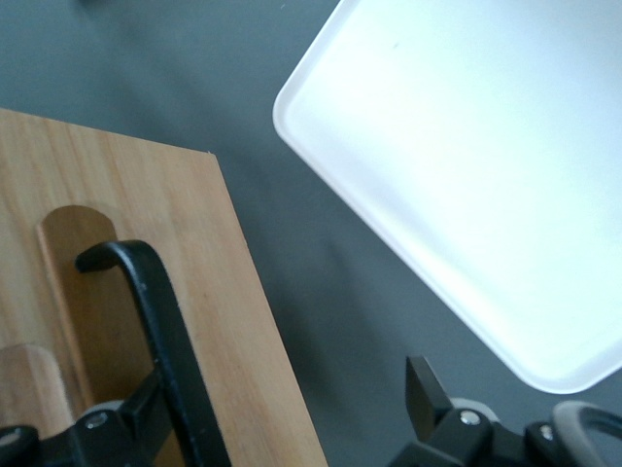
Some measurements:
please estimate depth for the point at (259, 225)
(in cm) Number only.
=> 41.8
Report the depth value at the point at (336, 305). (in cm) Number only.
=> 38.4
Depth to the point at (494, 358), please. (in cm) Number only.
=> 32.1
